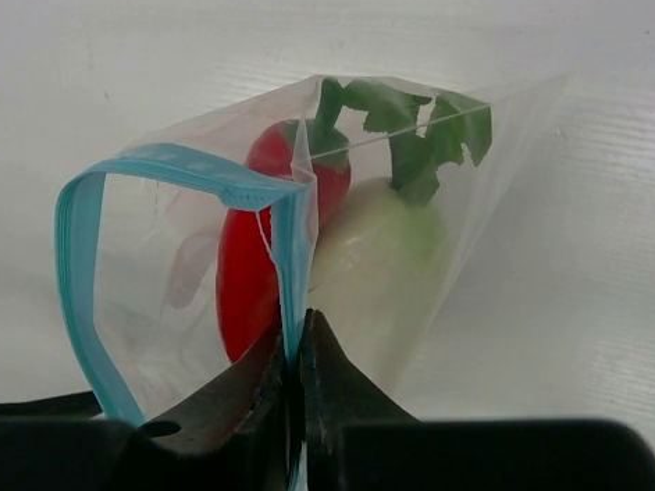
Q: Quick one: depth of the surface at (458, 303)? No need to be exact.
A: 302 millimeters
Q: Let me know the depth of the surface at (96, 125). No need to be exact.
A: 370 millimeters
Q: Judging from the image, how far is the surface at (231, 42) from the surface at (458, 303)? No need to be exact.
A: 201 millimeters
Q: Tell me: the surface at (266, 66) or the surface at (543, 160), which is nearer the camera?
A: the surface at (543, 160)
